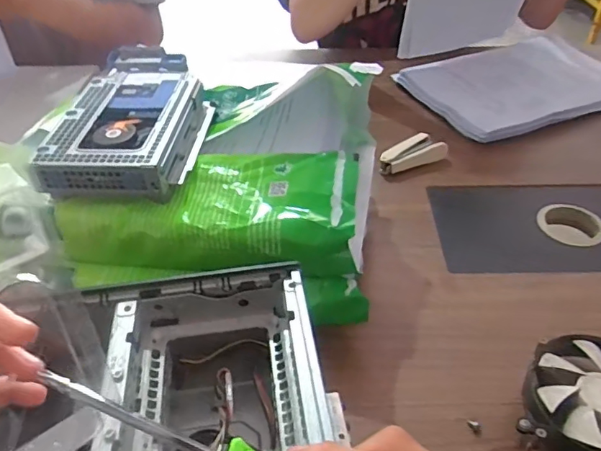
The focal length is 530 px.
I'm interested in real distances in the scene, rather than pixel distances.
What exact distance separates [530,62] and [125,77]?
2.329ft

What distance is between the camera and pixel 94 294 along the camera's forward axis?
39.0cm

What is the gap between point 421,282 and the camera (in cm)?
52.7

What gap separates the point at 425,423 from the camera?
16.50 inches

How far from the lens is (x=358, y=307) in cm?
43.9

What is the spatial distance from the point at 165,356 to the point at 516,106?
64.6cm

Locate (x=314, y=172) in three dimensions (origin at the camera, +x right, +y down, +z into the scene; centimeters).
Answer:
(1.2, -4.6, 45.5)

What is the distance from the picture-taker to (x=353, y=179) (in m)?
0.446

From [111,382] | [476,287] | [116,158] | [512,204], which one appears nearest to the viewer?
[111,382]

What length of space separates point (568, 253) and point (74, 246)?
50.2 cm

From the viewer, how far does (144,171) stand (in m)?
0.431

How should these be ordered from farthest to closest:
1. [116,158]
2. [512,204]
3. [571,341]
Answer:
[512,204]
[116,158]
[571,341]

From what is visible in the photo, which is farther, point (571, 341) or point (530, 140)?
point (530, 140)

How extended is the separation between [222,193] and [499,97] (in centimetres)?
54.6

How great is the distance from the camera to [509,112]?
0.764 m

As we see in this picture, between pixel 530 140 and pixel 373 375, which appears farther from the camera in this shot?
pixel 530 140

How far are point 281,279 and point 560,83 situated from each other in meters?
0.691

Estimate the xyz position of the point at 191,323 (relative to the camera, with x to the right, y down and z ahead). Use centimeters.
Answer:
(-8.5, 7.6, 41.0)

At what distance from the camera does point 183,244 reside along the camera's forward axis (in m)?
0.443

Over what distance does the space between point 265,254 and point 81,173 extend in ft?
0.545

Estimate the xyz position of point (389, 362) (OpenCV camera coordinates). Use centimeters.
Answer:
(7.7, 11.9, 45.7)

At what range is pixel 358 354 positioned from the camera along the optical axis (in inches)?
18.64

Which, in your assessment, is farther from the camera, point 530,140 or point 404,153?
point 530,140
